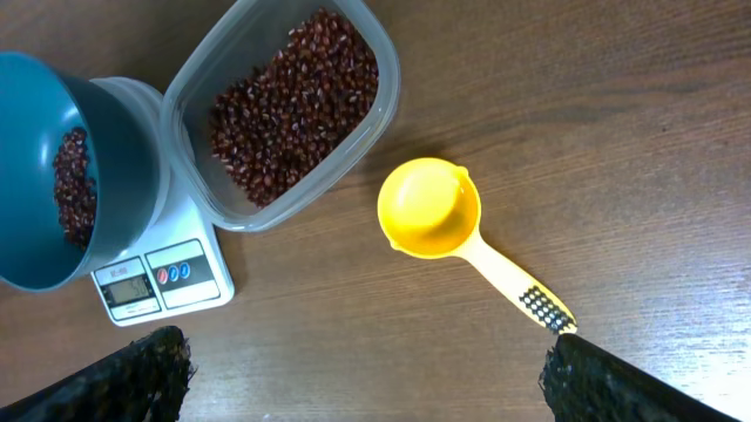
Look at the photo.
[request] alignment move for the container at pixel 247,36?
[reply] 8.1 cm to the left / 7.2 cm up
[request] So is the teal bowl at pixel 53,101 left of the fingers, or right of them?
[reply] Left
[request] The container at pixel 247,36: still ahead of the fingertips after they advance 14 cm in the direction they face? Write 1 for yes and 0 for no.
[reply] 1
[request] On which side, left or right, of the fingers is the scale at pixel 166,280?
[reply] Left
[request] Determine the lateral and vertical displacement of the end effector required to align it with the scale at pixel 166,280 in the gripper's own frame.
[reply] 18.7 cm to the left / 12.8 cm down
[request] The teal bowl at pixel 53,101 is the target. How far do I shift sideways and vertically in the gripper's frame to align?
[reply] 26.4 cm to the left / 2.4 cm up
